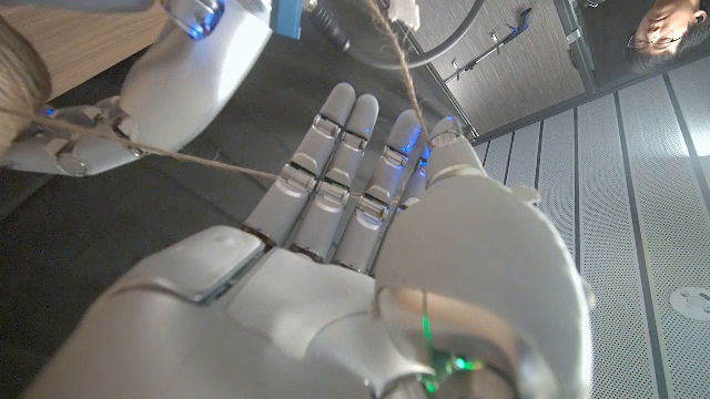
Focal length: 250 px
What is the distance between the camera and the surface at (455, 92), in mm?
2115 millimetres
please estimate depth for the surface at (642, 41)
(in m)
1.393 metres
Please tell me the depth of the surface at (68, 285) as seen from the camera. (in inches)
15.0 inches
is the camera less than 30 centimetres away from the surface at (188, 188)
No
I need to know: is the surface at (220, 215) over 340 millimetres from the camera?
Yes
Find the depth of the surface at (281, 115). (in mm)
622 millimetres
